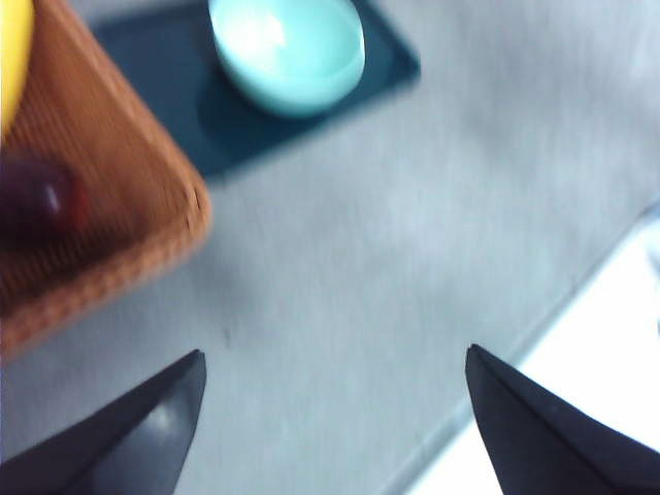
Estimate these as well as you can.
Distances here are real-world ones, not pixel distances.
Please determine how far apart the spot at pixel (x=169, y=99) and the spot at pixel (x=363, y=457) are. about 30.2 cm
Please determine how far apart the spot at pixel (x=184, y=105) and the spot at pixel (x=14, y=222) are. about 16.0 cm
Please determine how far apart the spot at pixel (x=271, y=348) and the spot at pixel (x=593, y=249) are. about 33.5 cm
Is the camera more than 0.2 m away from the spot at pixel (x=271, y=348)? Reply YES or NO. YES
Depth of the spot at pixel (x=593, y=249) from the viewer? about 46.5 cm
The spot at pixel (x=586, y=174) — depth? about 49.6 cm
